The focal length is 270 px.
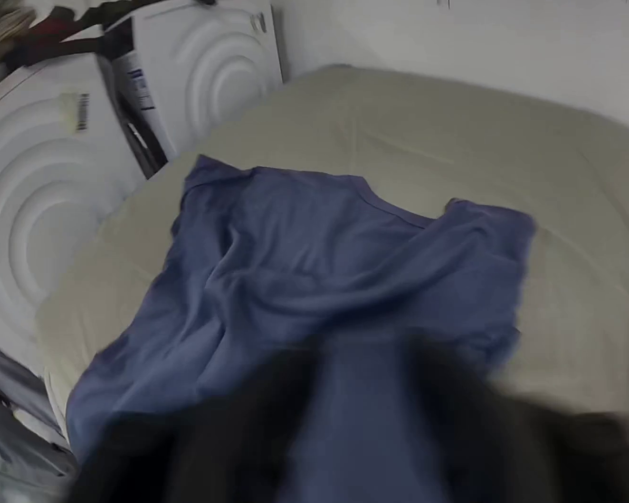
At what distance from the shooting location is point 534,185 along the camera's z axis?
235 mm

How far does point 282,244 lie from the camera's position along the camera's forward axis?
27.6cm

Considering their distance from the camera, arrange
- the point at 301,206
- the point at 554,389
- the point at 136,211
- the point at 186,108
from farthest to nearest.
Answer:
the point at 186,108
the point at 136,211
the point at 301,206
the point at 554,389

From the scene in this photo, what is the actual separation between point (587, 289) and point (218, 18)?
90.2 centimetres

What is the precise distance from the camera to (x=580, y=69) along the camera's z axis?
0.40 m

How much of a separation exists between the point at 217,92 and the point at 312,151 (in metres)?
0.47

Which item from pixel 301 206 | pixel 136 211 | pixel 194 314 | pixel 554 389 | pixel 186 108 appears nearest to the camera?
pixel 554 389

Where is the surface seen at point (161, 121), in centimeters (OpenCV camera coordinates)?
(-37.4, -28.3, 52.9)

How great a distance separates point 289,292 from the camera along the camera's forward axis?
0.24 meters

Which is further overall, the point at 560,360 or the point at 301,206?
the point at 301,206

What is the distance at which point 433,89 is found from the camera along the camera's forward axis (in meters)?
0.42

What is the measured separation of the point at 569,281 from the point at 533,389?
10.7 centimetres

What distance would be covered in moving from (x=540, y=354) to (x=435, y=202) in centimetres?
18.1

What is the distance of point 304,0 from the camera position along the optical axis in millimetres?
703

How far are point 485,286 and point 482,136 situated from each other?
0.793ft

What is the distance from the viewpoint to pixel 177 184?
0.41m

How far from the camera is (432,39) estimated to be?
0.62 meters

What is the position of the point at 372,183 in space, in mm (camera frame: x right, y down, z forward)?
(66, -78, 297)

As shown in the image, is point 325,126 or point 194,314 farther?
point 325,126

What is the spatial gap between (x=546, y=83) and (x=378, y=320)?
0.68 m

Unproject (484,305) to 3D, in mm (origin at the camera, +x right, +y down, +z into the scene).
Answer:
(134, 48, 187)

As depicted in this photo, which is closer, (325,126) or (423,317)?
(423,317)

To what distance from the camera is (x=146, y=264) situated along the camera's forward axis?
12.25 inches
